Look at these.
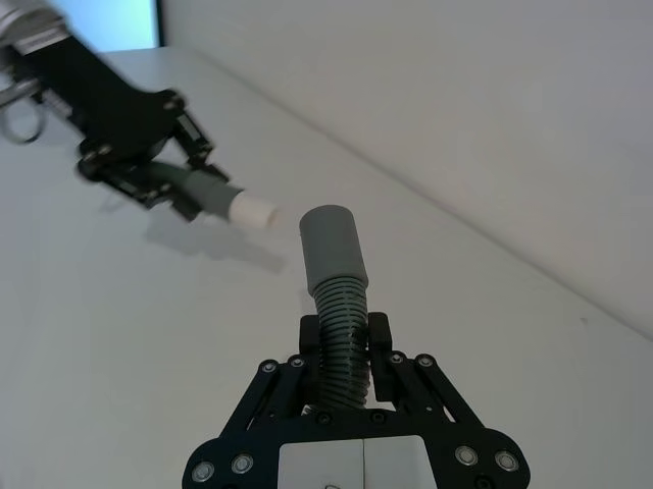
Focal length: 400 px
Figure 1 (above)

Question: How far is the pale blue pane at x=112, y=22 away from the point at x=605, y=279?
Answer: That's roughly 35.3 inches.

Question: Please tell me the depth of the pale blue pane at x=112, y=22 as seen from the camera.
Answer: Around 29.4 inches.

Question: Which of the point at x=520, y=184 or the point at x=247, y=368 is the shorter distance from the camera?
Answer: That's the point at x=247, y=368.

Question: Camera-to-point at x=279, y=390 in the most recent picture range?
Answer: That's 5.4 inches.

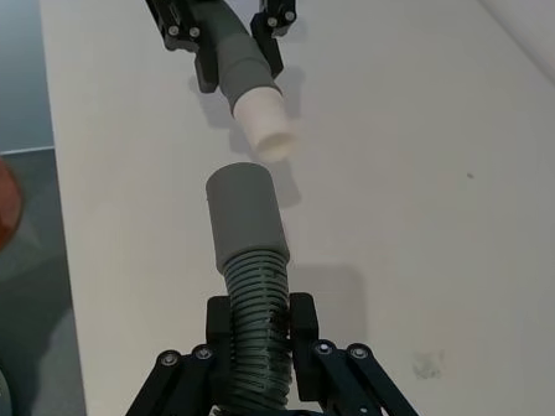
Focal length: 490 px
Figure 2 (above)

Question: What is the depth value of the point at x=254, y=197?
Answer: Roughly 6.9 inches from the viewpoint.

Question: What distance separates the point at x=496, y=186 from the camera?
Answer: Around 15.6 inches.

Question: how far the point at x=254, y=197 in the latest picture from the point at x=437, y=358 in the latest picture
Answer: Roughly 7.0 inches in a straight line.

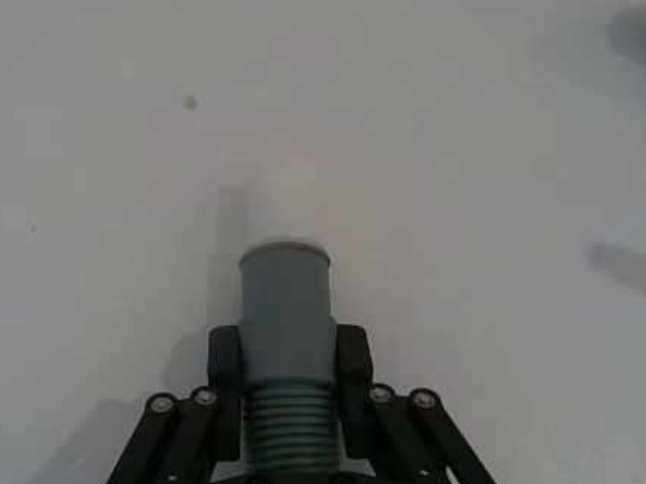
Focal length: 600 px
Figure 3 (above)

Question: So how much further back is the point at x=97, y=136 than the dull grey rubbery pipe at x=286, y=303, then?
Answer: The gap is 1.2 inches.

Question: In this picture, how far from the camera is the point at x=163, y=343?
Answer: Around 6.4 inches.

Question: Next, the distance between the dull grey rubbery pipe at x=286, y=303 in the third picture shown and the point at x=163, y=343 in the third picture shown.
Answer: ~1.4 inches

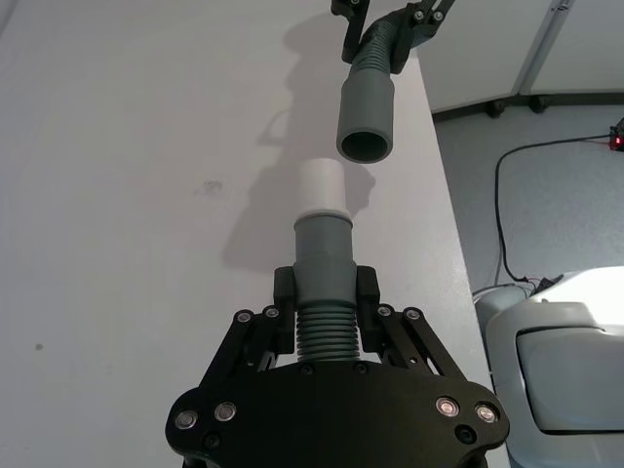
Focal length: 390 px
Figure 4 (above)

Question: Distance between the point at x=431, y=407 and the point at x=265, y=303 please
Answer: Around 7.3 inches.

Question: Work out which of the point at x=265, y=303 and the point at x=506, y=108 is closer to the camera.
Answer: The point at x=265, y=303 is closer to the camera.

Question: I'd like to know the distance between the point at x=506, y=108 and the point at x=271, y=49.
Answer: Around 51.3 inches, point to point.

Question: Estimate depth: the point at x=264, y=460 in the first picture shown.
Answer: It's about 3.9 inches away.

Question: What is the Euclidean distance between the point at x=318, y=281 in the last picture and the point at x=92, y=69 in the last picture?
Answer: Around 14.9 inches, point to point.

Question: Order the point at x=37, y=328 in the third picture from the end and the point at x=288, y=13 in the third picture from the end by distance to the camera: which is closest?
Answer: The point at x=288, y=13 in the third picture from the end, by the look of it.

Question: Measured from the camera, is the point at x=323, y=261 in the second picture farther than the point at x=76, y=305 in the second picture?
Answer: Yes

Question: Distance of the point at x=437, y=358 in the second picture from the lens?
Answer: The point at x=437, y=358 in the second picture sits about 11.4 inches away.

